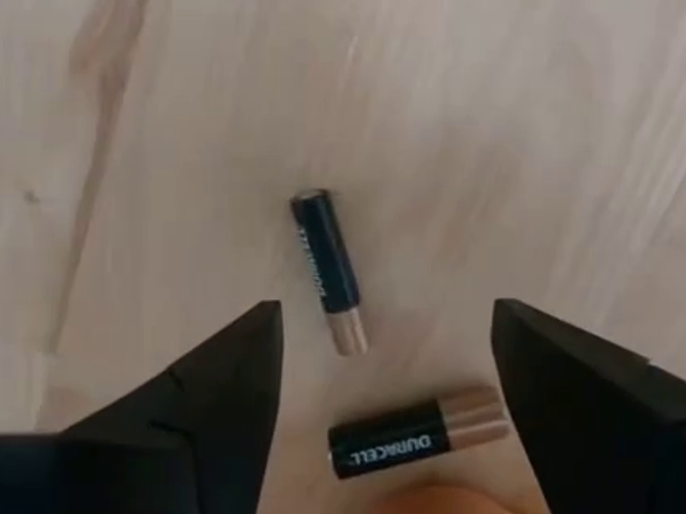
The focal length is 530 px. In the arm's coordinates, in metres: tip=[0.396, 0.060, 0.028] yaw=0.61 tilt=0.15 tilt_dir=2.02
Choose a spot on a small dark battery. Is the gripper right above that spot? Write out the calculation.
Small dark battery: pixel (310, 205)
Spot straight below the gripper: (374, 273)
Error right in the picture: about -0.016 m
Error up in the picture: about 0.019 m
Picture right, in the arm's axes = (cos(yaw), sin(yaw)) = (cos(0.61), sin(0.61)) = (0.820, 0.573)
Picture up, in the arm's axes = (-sin(yaw), cos(yaw)) = (-0.573, 0.820)
Move = error right * picture right + error up * picture up = -0.016 * (0.820, 0.573) + 0.019 * (-0.573, 0.820) = (-0.024, 0.006) m
New position = tip + move = (0.396, 0.060) + (-0.024, 0.006) = (0.372, 0.066) m
Distance to move = sqrt((-0.024)^2 + 0.006^2) = 0.025 m
Lined up (within 0.02 m)? 0.025 >= 0.02, so no
